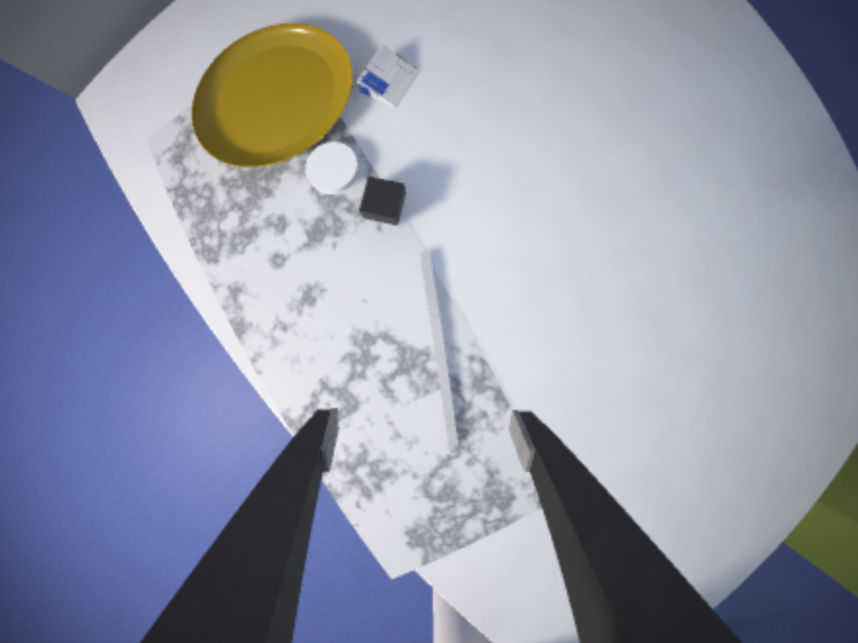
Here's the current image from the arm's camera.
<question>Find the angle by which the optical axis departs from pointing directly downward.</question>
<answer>2°</answer>
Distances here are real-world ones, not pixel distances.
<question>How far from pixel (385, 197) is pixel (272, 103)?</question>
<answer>186 mm</answer>
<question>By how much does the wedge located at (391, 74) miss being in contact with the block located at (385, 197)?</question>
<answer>94 mm</answer>
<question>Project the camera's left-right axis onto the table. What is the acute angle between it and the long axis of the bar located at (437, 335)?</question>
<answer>81°</answer>
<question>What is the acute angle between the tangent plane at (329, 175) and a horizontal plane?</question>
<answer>0°</answer>
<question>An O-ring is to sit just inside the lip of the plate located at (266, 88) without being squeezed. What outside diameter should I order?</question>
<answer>188 mm</answer>
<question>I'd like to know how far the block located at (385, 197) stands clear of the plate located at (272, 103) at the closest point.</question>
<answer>71 mm</answer>
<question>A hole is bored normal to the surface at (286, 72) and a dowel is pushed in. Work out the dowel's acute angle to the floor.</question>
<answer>90°</answer>
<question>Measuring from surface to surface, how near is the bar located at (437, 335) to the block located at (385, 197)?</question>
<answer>36 mm</answer>
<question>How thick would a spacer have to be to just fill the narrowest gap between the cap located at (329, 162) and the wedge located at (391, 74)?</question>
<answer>67 mm</answer>
